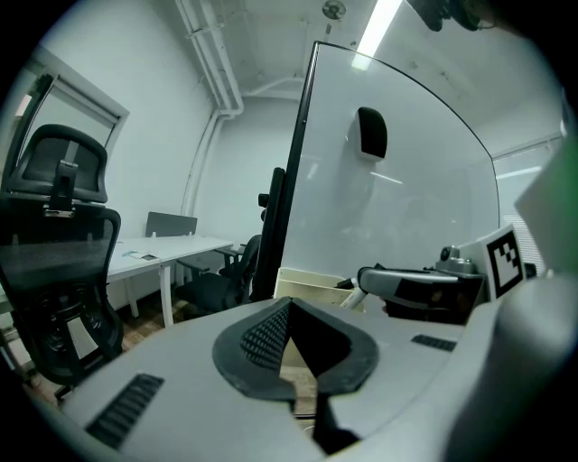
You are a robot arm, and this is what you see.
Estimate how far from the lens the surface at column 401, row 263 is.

~0.23 m

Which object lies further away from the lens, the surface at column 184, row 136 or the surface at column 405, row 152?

the surface at column 184, row 136

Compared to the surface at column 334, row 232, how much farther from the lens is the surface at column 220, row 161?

~1.58 m

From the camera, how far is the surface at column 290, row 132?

~1.74 m

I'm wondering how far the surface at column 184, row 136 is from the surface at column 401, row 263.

~2.33 m

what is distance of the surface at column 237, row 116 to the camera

~1.80 m

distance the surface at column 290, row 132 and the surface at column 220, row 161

~1.12 m

